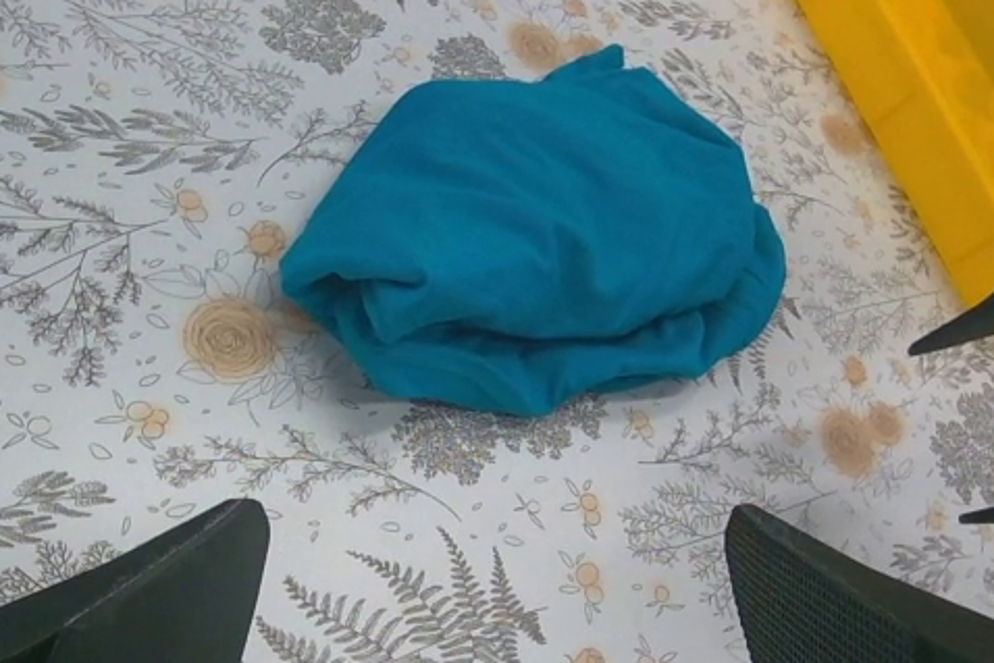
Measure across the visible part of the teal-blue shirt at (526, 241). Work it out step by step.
Physical size ≈ 16.8 cm
Opposite edges: (488, 81), (565, 401)
Apparent size = √((565 − 488)² + (401 − 81)²) = 329 px
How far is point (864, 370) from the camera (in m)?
0.53
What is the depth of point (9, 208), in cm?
34.0
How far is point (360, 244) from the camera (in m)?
0.33
